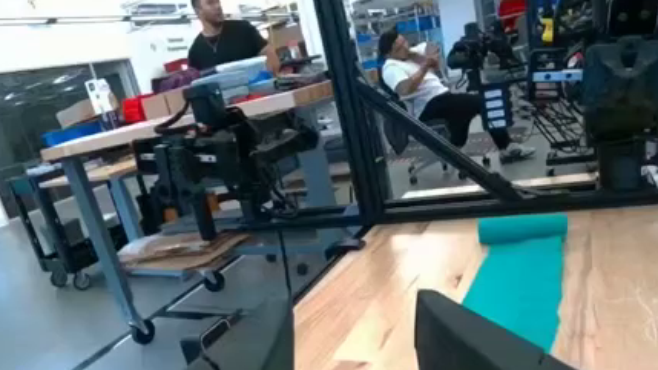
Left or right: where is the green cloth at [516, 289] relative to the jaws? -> right
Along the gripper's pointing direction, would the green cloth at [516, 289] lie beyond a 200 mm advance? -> yes
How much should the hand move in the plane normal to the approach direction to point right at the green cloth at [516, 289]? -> right: 201 mm; down: 178 mm
